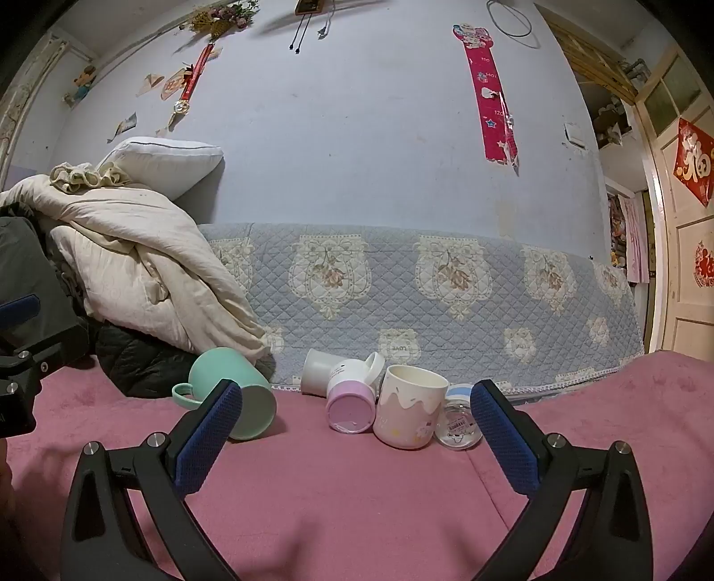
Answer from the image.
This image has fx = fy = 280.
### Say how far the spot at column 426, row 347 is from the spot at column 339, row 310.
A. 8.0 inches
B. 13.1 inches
A

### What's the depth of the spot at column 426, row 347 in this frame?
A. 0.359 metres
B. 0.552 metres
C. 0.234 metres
B

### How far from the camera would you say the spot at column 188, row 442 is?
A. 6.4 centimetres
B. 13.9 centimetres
A

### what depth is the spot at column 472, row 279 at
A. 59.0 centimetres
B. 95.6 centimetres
A

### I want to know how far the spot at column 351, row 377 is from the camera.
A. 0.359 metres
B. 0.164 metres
A

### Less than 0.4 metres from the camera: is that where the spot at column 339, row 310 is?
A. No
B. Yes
A

